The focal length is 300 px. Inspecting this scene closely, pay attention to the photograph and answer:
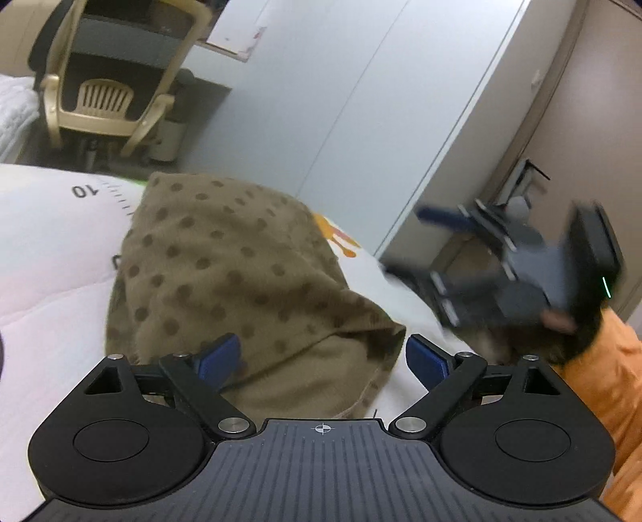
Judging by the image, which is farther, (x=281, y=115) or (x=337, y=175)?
(x=281, y=115)

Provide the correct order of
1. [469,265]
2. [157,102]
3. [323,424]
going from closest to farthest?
[323,424] < [157,102] < [469,265]

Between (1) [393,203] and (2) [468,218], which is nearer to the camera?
(2) [468,218]

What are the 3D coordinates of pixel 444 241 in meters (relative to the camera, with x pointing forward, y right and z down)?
(1.209, 0.526, -0.092)

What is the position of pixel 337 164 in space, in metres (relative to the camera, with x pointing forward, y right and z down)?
(0.928, 0.050, -0.317)

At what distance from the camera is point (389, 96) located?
77.5cm

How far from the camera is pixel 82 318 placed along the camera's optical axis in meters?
0.159

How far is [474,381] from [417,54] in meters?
0.933

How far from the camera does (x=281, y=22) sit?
109.3 cm

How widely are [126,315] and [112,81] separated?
945 mm

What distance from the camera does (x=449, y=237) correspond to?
3.966ft

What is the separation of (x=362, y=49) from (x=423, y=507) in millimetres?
1089

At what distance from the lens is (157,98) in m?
0.772

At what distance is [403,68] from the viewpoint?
0.733 metres

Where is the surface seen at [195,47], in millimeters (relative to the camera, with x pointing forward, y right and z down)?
(1008, -570, -970)

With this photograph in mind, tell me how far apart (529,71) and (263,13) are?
4.373 ft

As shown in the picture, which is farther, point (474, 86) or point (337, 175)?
point (337, 175)

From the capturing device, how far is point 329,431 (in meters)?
0.059

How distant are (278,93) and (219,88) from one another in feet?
1.729

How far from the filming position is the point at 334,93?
909 mm

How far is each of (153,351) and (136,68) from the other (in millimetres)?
986

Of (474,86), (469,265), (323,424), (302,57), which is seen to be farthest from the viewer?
(469,265)

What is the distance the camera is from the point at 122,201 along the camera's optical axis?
256mm
